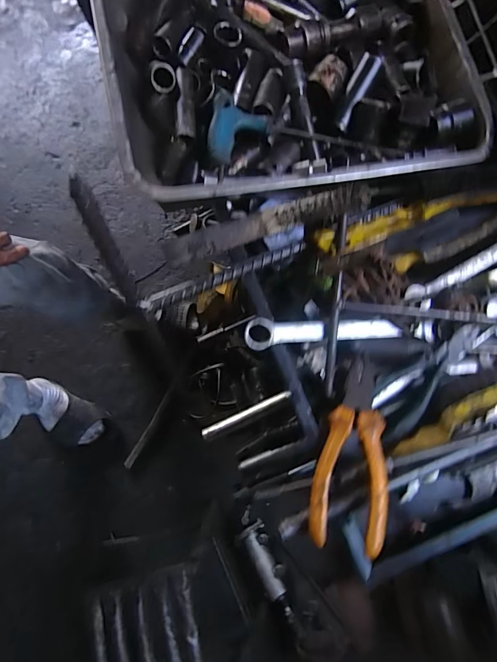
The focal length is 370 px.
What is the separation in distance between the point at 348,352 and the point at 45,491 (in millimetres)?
1019

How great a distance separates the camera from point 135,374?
1092 millimetres

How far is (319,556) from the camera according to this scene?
0.920m

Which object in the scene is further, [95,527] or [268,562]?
[95,527]

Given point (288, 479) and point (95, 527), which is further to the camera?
point (95, 527)

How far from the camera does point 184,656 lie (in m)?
0.612

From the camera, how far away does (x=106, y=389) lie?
110.2 cm

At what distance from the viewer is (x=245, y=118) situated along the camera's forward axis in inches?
14.10

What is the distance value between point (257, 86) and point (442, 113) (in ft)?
0.668

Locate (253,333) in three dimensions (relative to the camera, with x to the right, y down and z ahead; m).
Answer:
(0.006, 0.002, 0.370)

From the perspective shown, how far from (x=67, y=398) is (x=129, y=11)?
89.0cm

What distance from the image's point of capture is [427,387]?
37.3 cm

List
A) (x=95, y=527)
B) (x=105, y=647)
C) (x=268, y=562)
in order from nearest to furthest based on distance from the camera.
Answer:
(x=105, y=647) < (x=268, y=562) < (x=95, y=527)

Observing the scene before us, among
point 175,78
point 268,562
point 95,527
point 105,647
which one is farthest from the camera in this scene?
point 95,527

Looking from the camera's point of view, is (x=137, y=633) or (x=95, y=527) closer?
(x=137, y=633)

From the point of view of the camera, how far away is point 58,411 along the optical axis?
39.81 inches

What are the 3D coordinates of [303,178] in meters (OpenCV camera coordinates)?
(0.053, -0.144, 0.344)

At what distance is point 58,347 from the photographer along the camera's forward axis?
1.138 metres

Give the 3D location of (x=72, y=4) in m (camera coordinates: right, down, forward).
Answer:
(-0.666, -1.242, 1.409)

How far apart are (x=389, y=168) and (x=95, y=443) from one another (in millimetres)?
1013

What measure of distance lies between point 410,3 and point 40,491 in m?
1.288

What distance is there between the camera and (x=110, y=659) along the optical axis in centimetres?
62.2

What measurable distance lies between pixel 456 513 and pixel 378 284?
0.804 ft
